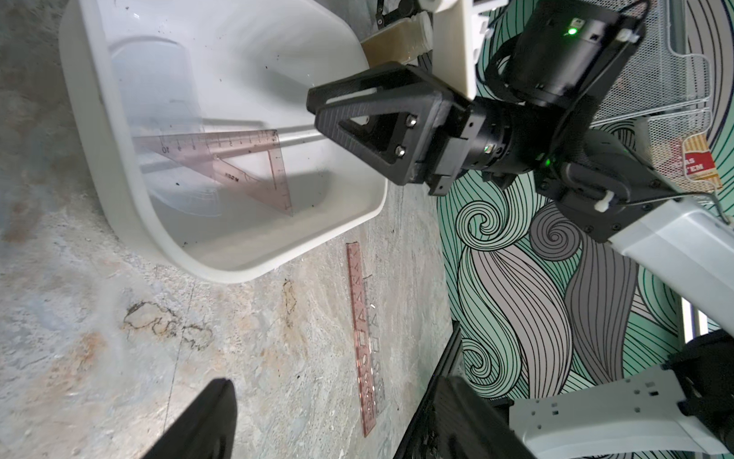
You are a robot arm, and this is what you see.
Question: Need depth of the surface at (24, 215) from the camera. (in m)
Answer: About 0.118 m

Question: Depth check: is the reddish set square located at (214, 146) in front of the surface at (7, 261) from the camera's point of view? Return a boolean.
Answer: False

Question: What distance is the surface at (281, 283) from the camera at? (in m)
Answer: About 0.258 m

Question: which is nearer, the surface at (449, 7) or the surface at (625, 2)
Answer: The surface at (449, 7)

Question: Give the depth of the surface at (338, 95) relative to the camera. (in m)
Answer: About 0.219 m

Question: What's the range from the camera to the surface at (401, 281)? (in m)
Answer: About 0.502 m

